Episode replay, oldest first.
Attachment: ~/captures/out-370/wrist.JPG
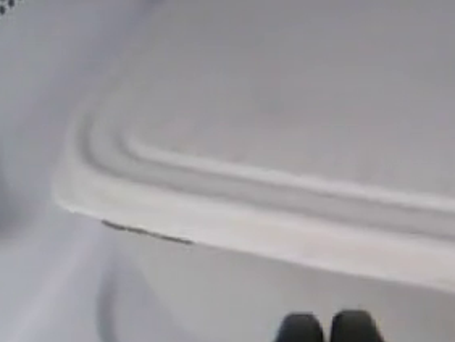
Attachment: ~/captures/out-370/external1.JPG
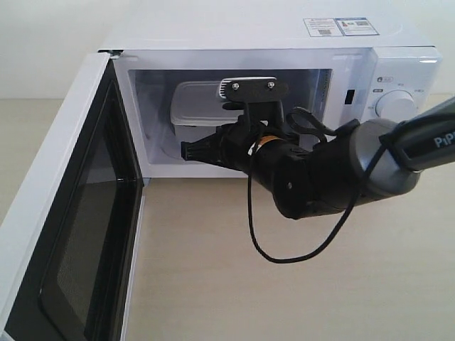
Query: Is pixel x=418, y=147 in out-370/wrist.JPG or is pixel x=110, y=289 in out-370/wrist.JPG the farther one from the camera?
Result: Pixel x=110, y=289 in out-370/wrist.JPG
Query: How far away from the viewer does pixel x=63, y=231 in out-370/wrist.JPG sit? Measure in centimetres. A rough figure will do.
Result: 27 cm
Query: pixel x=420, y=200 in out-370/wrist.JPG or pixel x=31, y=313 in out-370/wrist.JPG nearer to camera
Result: Pixel x=420, y=200 in out-370/wrist.JPG
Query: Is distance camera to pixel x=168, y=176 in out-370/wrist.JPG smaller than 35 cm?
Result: Yes
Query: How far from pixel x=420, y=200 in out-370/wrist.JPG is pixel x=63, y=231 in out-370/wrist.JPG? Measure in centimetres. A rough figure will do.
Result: 15 cm
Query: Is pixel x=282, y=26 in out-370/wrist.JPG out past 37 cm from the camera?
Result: No
